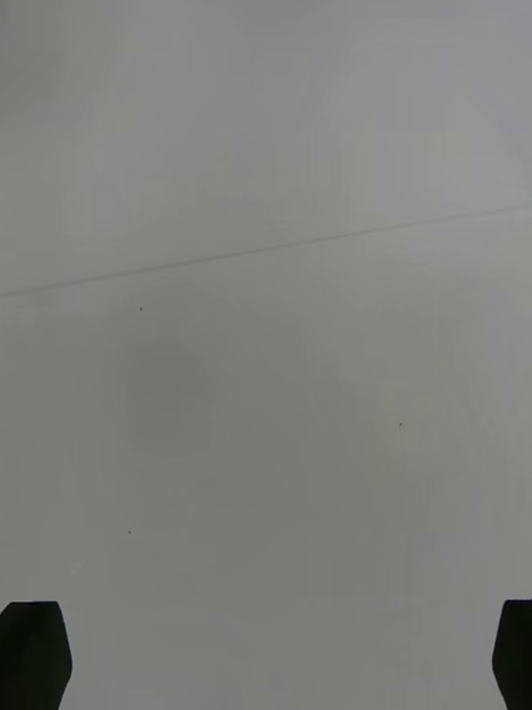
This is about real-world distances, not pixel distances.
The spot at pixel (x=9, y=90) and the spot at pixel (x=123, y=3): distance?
Approximately 12.9 cm.

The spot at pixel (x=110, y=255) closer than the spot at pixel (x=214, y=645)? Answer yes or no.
No.

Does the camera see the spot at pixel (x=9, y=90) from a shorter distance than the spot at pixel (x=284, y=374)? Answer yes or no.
No.

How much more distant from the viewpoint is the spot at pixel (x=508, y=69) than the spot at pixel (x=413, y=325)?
By about 5.8 cm.

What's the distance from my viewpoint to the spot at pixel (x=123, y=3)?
Its depth is about 44.6 cm.

